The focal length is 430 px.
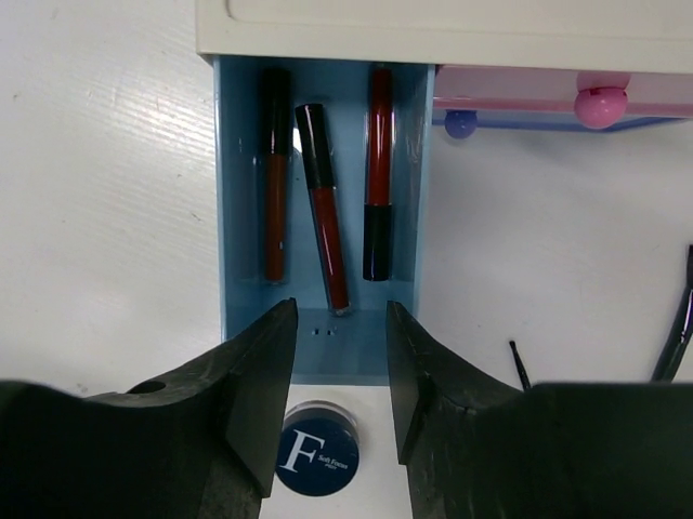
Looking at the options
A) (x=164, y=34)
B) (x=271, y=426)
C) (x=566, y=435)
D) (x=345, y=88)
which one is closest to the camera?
(x=566, y=435)

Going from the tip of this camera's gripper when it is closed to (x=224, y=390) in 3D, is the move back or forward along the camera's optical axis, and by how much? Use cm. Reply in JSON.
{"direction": "back", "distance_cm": 7.5}

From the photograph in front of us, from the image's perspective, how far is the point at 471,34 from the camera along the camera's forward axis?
135 mm

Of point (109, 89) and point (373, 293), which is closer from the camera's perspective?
point (373, 293)

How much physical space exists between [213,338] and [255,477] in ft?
0.789

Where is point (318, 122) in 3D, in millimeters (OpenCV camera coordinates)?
(-17, -62, 197)

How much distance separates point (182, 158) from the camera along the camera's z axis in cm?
29.4

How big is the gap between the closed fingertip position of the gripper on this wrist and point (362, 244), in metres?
0.073

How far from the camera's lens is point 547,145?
29.7cm

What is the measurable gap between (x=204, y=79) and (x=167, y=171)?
0.222ft

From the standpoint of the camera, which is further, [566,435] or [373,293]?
[373,293]

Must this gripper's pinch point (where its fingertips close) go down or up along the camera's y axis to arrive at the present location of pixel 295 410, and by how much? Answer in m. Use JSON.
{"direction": "down", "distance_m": 0.096}

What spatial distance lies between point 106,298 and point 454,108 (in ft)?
0.895

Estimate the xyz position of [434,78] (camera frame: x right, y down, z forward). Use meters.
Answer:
(0.028, -0.063, 0.150)

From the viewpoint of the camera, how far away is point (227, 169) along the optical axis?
156 mm

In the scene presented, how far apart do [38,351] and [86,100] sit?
7.42 inches

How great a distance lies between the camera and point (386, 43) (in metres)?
0.135

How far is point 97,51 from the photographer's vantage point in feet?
0.923

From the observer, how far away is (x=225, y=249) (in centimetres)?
15.7

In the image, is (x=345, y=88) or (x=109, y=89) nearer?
(x=345, y=88)

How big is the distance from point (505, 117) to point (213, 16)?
0.669ft

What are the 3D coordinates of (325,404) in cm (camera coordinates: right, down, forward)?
(-2.3, 11.3, 32.1)

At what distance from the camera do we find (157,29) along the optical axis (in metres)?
0.280

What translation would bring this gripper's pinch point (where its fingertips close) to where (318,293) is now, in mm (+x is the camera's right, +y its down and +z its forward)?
(-14, 0, 73)

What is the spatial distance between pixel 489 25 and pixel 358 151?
8.8cm

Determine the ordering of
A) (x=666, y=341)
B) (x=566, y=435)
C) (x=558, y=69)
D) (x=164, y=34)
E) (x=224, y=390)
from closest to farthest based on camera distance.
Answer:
(x=566, y=435) < (x=224, y=390) < (x=558, y=69) < (x=164, y=34) < (x=666, y=341)

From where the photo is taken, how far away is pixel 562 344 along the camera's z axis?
32.0 cm
